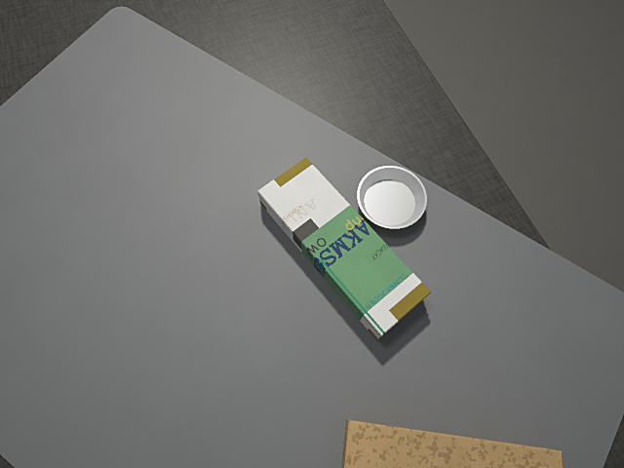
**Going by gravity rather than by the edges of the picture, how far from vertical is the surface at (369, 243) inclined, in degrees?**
90

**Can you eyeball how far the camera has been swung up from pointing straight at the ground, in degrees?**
21

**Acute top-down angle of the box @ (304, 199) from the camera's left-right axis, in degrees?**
51

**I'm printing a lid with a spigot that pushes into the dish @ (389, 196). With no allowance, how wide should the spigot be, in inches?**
2.2

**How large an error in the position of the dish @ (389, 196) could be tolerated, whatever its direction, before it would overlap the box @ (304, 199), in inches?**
0.3

